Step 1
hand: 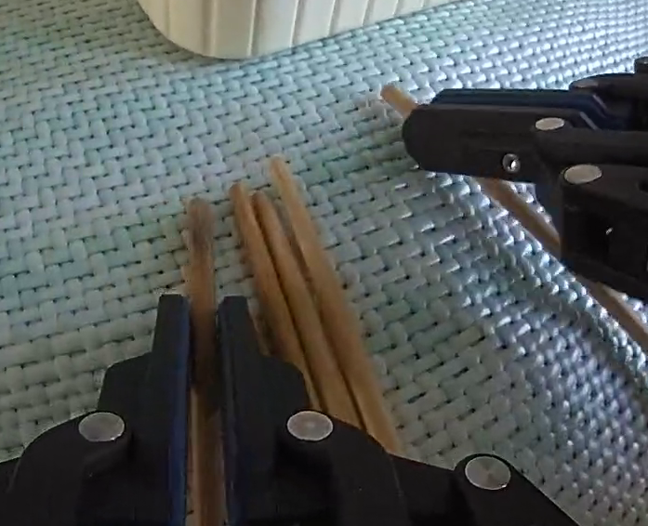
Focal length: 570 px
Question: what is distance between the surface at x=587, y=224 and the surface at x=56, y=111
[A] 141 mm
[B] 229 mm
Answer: A

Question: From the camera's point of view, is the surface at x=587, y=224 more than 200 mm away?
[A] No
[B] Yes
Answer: A

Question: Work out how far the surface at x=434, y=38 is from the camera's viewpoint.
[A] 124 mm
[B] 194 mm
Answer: B

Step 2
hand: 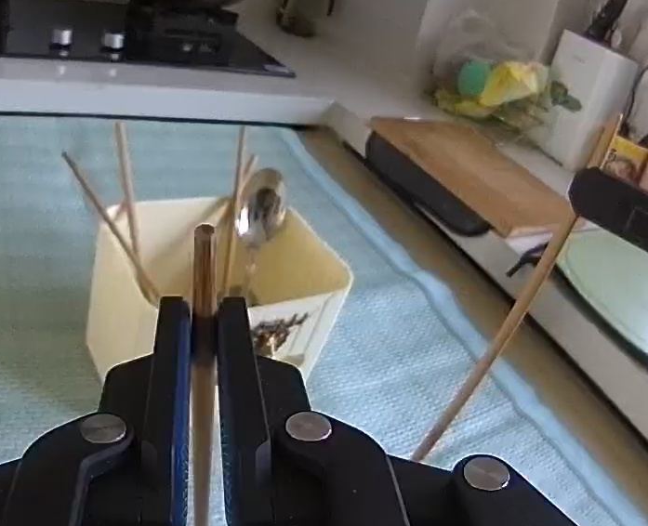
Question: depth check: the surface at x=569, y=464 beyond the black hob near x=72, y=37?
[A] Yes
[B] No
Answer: B

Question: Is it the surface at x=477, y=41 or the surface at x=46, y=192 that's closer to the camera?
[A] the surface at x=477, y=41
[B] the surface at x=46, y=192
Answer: B

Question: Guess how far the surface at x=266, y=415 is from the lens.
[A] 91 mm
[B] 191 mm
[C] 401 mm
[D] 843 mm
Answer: A

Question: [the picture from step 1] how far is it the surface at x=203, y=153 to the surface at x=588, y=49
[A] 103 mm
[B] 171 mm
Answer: B

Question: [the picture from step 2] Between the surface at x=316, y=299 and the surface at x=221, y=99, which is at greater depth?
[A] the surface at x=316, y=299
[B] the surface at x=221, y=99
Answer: B

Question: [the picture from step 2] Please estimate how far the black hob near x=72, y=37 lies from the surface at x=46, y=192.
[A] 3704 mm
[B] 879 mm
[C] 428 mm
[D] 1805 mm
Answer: C

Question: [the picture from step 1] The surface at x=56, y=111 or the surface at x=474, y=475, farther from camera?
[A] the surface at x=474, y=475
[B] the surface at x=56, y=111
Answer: B

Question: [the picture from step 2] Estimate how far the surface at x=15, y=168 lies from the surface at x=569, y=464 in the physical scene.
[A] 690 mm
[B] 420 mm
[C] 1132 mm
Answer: A

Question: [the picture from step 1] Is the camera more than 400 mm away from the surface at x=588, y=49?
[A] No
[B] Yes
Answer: A

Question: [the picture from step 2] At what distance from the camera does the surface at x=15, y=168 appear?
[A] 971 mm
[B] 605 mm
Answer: B

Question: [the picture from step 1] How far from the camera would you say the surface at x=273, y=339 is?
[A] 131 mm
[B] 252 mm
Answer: A

